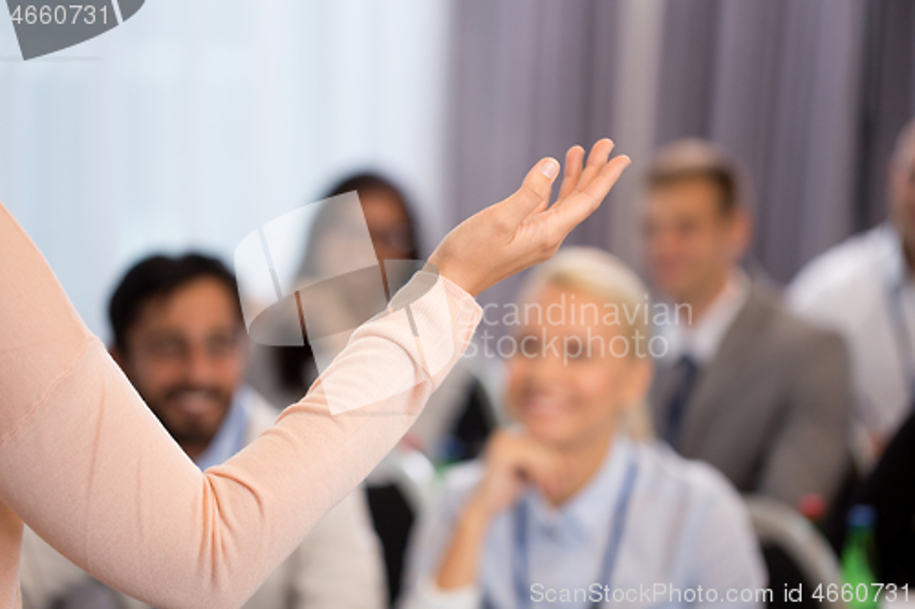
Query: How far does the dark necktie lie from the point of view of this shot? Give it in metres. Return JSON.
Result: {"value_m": 2.55}
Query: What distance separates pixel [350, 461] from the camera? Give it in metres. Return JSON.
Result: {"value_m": 1.23}
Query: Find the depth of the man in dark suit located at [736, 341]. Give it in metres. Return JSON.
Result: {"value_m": 2.55}
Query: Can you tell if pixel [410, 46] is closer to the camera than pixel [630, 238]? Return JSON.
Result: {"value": true}
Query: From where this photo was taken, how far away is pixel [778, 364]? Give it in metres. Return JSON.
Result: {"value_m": 2.55}
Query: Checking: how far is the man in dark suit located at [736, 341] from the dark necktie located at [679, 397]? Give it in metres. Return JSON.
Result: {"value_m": 0.16}
